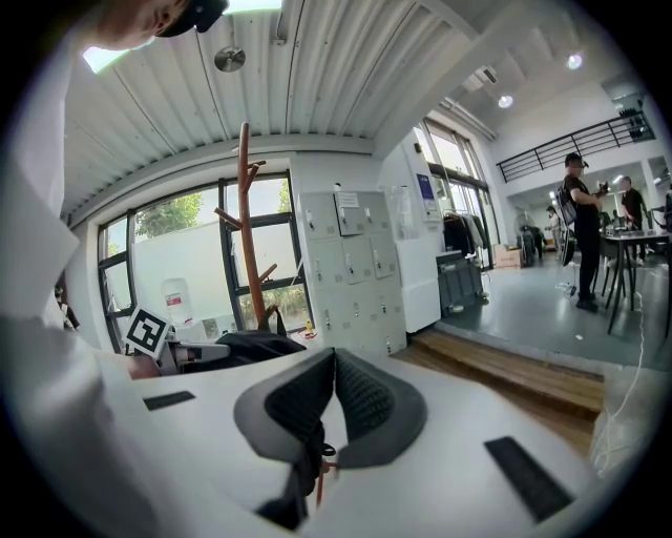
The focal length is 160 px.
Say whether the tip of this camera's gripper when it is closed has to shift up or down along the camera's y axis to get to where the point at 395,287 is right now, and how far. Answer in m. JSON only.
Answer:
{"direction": "down", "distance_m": 0.140}

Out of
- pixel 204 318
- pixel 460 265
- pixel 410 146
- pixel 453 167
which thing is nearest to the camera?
pixel 204 318

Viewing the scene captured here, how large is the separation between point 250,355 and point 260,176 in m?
2.339

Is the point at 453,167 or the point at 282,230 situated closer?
the point at 282,230

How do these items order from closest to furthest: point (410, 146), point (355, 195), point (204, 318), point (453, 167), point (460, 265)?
1. point (355, 195)
2. point (204, 318)
3. point (460, 265)
4. point (410, 146)
5. point (453, 167)

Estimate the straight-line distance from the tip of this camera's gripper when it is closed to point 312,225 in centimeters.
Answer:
132.6

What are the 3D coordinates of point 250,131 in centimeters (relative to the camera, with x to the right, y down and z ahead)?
(-103.8, -164.0, 139.7)

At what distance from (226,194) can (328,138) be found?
5.107 ft

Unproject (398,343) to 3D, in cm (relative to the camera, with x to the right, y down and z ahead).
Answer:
(68.4, 83.1, 161.3)

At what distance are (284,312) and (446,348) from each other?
193.0cm

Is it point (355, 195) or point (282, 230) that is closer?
point (355, 195)

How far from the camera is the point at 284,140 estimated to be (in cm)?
158.6

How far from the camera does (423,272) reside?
64.52 inches

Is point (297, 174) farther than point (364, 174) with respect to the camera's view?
No

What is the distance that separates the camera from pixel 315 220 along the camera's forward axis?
4.435 ft

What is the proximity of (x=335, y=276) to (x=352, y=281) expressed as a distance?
6.55 inches

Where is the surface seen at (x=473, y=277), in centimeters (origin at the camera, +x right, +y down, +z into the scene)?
(210.2, 14.0, 201.1)

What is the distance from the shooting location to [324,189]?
6.092 ft

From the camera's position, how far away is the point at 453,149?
3341 mm

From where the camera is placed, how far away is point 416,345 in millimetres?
1590

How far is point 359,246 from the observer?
146.9 cm

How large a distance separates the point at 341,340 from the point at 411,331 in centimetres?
79.8

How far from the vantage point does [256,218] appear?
1.827 meters

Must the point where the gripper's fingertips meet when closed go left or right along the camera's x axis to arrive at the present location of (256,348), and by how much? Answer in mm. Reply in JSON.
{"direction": "left", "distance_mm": 163}

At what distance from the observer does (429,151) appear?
296.1 centimetres

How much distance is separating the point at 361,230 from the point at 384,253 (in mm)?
333

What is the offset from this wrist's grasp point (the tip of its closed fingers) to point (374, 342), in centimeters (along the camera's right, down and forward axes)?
(38.7, 69.9, 141.4)
